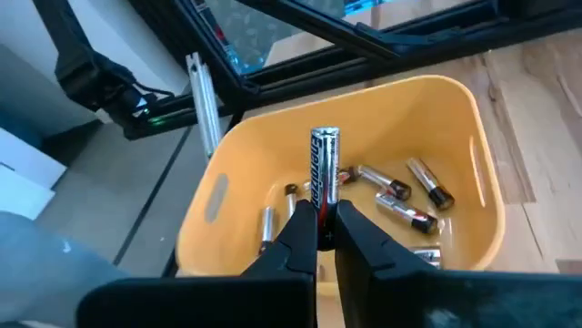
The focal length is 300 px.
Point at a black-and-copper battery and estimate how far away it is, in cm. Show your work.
Location: (324, 135)
Edges: (324, 128), (324, 250)
Apparent span = 250 − 128 = 122 px
Physical span ≈ 3.8 cm
Depth = focal length × physical span / apparent span = 300 × 3.8 / 122 = 9.3 cm
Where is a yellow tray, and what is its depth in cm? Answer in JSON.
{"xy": [406, 118], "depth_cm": 23.6}
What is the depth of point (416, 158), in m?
0.26
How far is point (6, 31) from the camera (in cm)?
243.2
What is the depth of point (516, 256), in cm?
18.7
